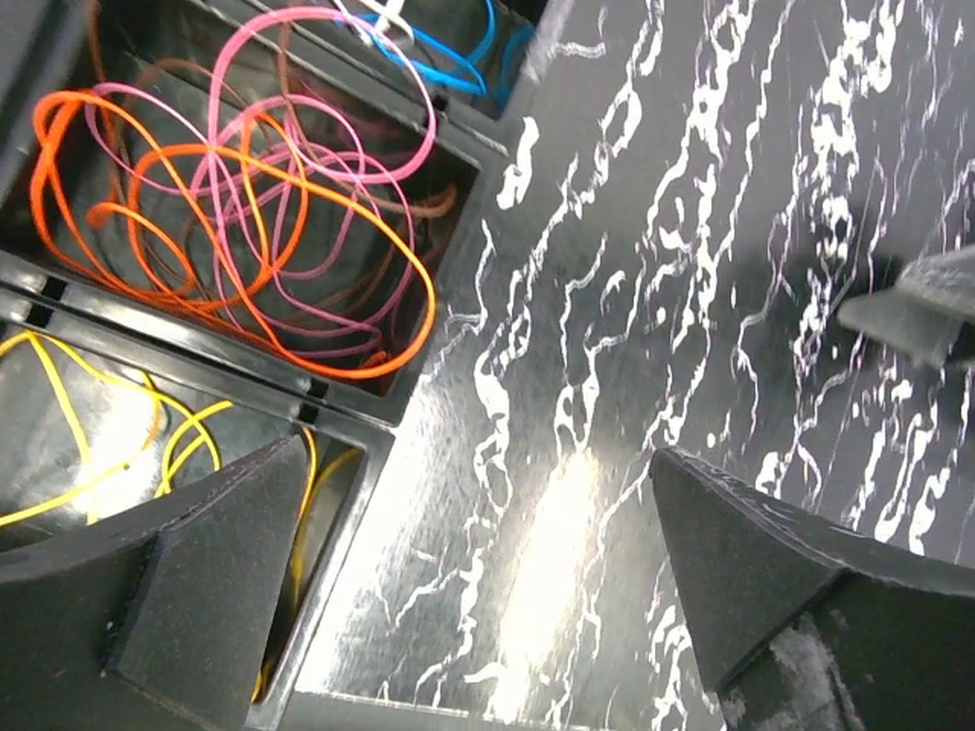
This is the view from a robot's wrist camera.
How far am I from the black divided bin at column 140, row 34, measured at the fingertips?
Approximately 21.9 cm.
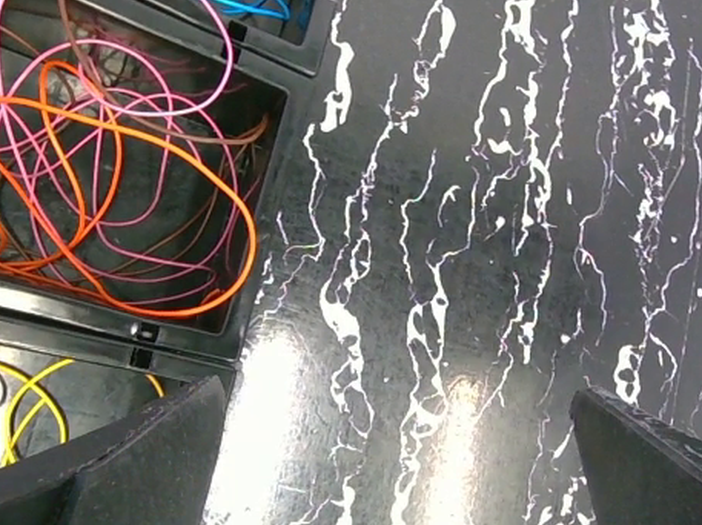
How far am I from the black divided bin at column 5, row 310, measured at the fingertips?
Approximately 14.1 cm.
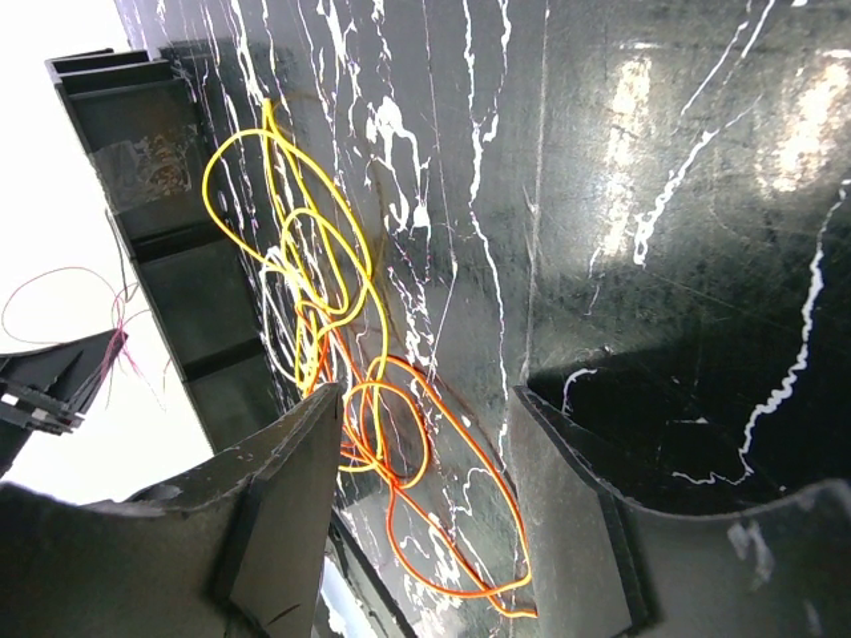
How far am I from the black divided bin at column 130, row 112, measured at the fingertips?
Approximately 32.4 cm.
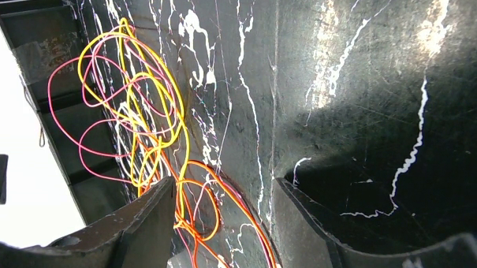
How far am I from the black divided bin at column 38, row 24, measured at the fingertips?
Approximately 33.2 cm.
